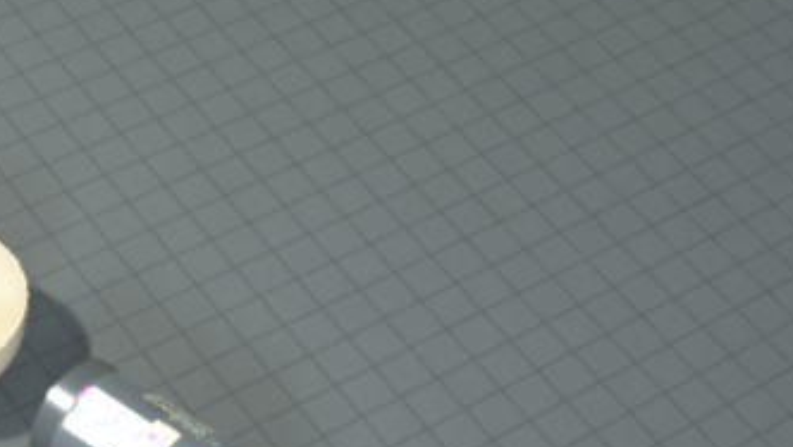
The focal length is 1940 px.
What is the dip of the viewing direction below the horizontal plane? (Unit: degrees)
46°
